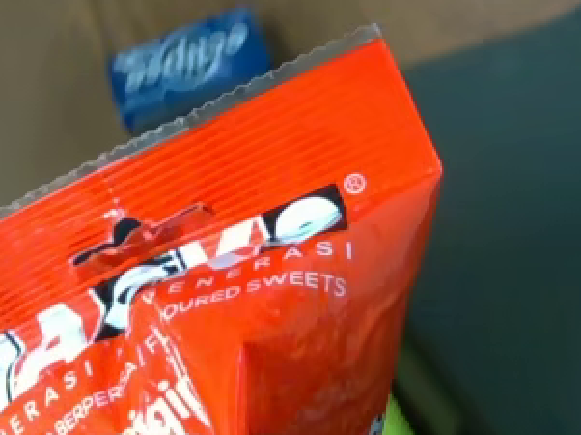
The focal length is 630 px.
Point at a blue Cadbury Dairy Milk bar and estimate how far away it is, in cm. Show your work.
Position in the image: (193, 62)
Edges: (116, 98), (261, 37)
Size in the image = sqrt((261 - 116)^2 + (98 - 37)^2) = 157 px
Actual size ≈ 7.6 cm
Depth = focal length * actual size / size in the image = 630 * 7.6 / 157 = 30.5 cm
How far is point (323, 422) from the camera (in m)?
0.108
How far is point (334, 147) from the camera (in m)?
0.111
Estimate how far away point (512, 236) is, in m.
0.257
